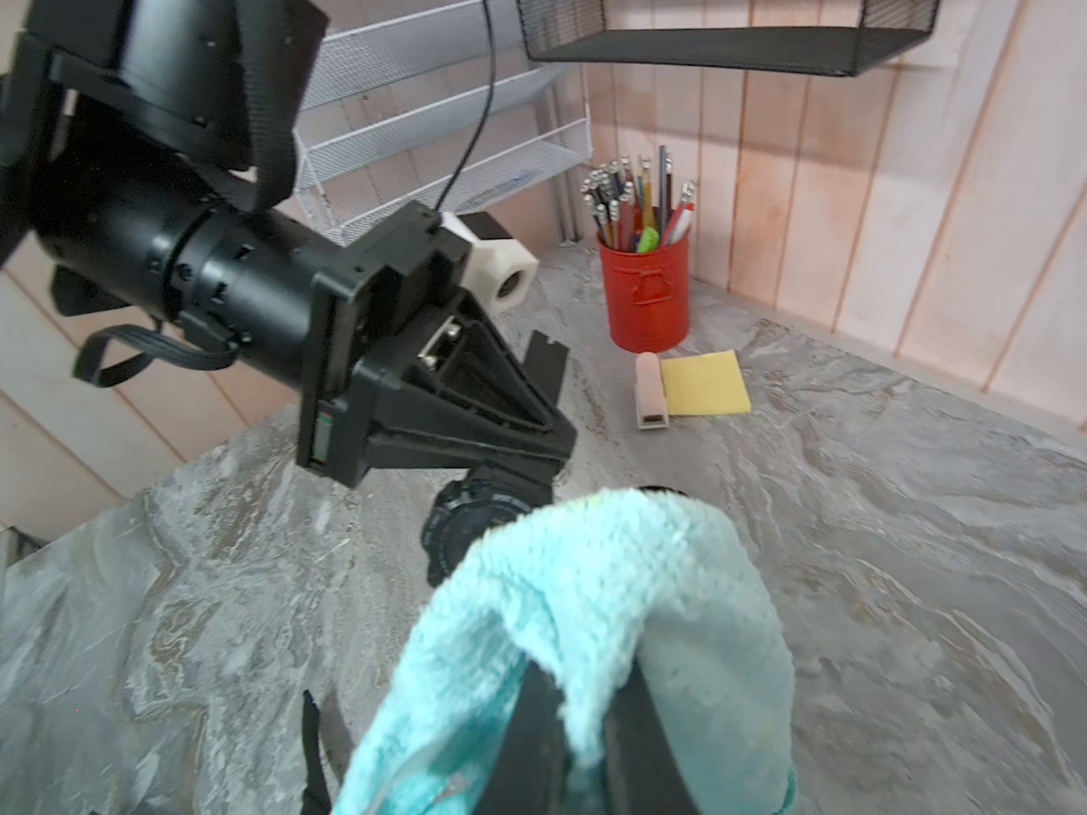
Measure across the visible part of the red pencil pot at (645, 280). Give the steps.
Physical span ≈ 8.7 cm
Edge pixels: (606, 300), (689, 291)
Span in the image = sqrt((689 - 606)^2 + (300 - 291)^2) = 83 px
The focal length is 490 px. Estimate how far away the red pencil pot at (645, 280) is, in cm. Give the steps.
Distance = focal length * physical span / span in the image = 490 * 8.7 / 83 = 51.4 cm
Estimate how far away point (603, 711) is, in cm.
6.6
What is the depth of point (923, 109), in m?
0.400
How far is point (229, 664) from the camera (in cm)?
35.9
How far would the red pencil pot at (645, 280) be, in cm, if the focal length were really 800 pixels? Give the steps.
Distance = focal length * physical span / span in the image = 800 * 8.7 / 83 = 83.9 cm
